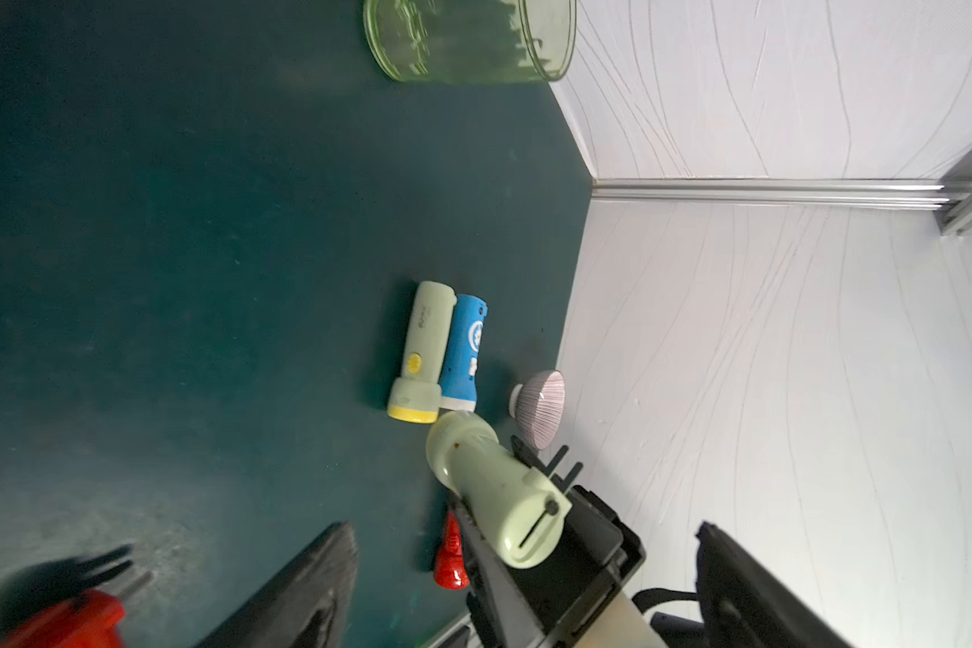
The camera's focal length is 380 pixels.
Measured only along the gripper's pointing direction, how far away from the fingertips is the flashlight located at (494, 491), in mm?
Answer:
Estimated 76 millimetres.
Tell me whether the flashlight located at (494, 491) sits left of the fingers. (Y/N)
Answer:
Y
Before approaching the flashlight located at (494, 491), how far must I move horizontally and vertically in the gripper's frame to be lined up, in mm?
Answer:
It's 16 millimetres to the left and 68 millimetres down.
